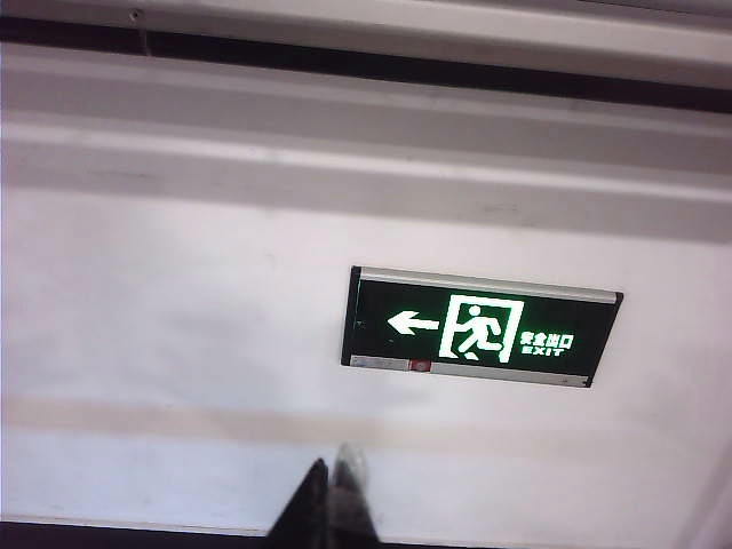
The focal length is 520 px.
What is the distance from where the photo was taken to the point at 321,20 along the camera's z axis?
0.240m

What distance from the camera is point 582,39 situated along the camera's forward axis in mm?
252

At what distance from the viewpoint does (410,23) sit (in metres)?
0.243

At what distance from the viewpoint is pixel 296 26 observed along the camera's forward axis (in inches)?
9.61

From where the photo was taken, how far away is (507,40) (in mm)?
251

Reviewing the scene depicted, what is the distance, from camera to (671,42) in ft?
0.834

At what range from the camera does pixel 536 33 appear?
24.8cm
